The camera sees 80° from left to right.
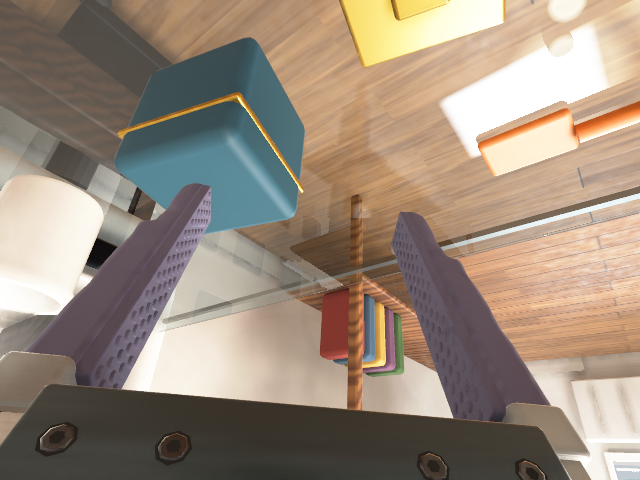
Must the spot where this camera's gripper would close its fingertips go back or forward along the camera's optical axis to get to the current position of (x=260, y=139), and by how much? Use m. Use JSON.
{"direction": "forward", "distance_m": 0.055}

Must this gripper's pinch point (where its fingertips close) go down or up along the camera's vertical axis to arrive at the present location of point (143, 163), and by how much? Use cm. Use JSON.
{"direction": "up", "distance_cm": 3.3}

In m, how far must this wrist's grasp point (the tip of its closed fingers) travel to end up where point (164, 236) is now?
0.07

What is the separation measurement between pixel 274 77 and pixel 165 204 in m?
0.11

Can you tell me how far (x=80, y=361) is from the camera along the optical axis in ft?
0.25

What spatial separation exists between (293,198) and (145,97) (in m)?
0.12

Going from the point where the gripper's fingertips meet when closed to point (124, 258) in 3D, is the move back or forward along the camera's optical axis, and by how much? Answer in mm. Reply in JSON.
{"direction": "back", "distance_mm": 63}

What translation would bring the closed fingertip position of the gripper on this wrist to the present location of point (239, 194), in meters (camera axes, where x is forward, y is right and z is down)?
(0.069, -0.043, -0.018)

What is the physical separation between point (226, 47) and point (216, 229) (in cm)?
11.9

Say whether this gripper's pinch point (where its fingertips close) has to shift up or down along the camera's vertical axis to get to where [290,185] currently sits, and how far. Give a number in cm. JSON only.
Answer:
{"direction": "up", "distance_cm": 2.6}

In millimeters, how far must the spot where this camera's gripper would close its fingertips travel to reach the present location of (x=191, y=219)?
51

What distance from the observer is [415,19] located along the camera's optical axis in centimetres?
22.1

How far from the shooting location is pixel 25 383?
66 mm

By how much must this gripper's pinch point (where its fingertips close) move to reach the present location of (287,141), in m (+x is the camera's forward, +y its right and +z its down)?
(0.093, -0.016, -0.056)

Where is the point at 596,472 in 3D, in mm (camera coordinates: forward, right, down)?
(3027, 2183, 1835)

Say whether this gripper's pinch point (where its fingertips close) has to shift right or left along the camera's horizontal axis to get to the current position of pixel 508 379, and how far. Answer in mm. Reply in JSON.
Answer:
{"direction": "right", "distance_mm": 49}

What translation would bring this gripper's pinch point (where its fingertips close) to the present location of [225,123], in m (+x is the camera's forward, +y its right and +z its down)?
(0.031, -0.042, -0.050)

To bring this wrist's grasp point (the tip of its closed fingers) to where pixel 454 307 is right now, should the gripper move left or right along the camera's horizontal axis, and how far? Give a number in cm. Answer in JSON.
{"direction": "right", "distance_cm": 4.5}

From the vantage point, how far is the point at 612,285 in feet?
7.16

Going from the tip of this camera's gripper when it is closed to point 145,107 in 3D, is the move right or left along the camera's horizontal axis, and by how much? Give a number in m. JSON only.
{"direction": "left", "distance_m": 0.103}
